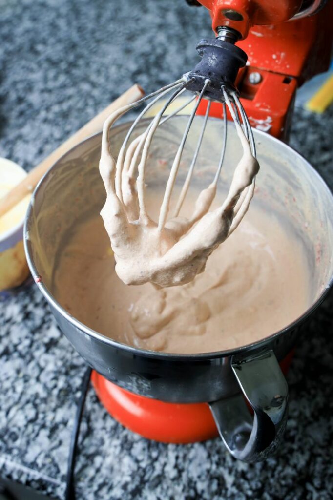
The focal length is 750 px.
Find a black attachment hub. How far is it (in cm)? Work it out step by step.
Location: (216, 68)
Opposite edges: (199, 92), (231, 43)
Size in the image = √((231 - 199)² + (92 - 43)²) = 59 px
Real size ≈ 3.8 cm
Distance from the camera = focal length · real size / size in the image = 750 · 3.8 / 59 = 48.3 cm
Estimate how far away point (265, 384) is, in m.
0.468
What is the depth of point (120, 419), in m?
0.612
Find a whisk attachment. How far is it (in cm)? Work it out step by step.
Location: (127, 179)
Opposite edges: (141, 283), (223, 35)
Size in the image = √((223 - 141)² + (283 - 35)²) = 261 px
Real size ≈ 17.8 cm
Distance from the camera = focal length · real size / size in the image = 750 · 17.8 / 261 = 51.1 cm
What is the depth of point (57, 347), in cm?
66.7
